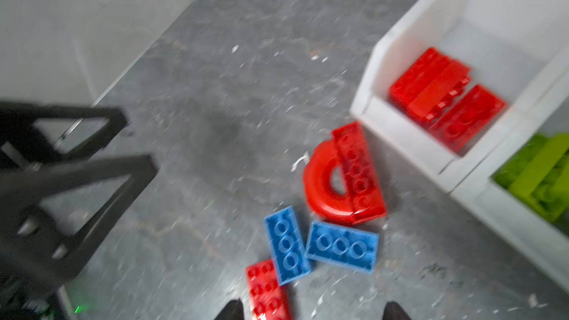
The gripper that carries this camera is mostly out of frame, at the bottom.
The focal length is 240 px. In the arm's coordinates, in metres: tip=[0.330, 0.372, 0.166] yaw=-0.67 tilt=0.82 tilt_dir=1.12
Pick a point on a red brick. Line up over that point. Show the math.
Red brick: at (269, 300)
Spot straight below the gripper: (347, 281)
Offset right in the picture: about -0.074 m
Offset up in the picture: about -0.014 m
Picture right, in the arm's axes = (cos(yaw), sin(yaw)) = (cos(-0.67), sin(-0.67)) = (0.784, -0.621)
Picture up, in the arm's axes = (-sin(yaw), cos(yaw)) = (0.621, 0.784)
Move = offset right * picture right + offset up * picture up = -0.074 * (0.784, -0.621) + (-0.014) * (0.621, 0.784) = (-0.067, 0.035) m
New position = tip + move = (0.330, 0.372) + (-0.067, 0.035) = (0.263, 0.407) m
Distance to move = sqrt((-0.067)^2 + 0.035^2) = 0.076 m
Already lined up (within 0.02 m)? 0.076 >= 0.02, so no
